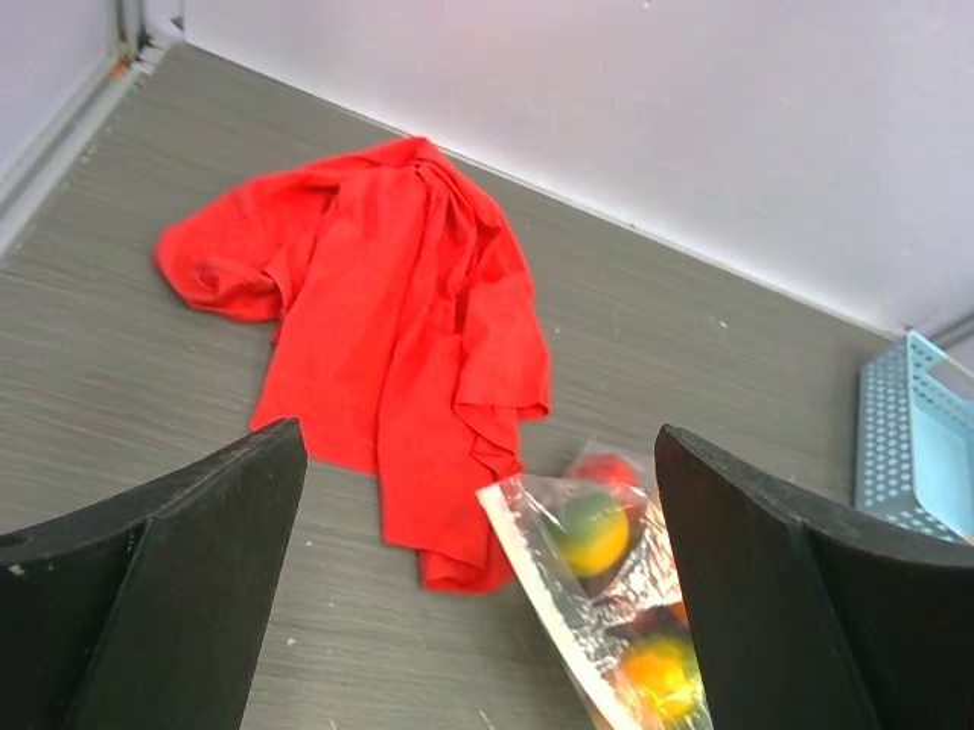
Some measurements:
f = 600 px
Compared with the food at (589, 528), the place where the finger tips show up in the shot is higher.
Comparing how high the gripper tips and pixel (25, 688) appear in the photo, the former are higher.
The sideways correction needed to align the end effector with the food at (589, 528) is 74mm to the right.
